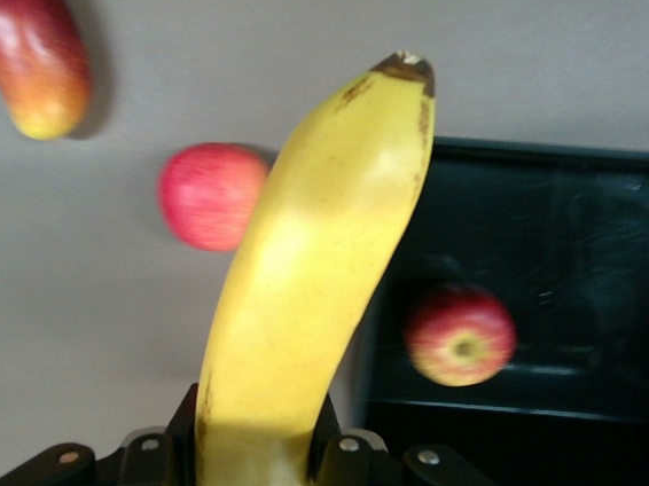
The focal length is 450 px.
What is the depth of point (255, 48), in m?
0.318
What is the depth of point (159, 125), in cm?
33.7
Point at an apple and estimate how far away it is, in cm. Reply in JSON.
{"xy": [460, 336], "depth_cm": 30.6}
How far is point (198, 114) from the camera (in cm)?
33.3
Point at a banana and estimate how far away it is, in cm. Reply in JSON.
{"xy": [305, 284], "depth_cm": 11.0}
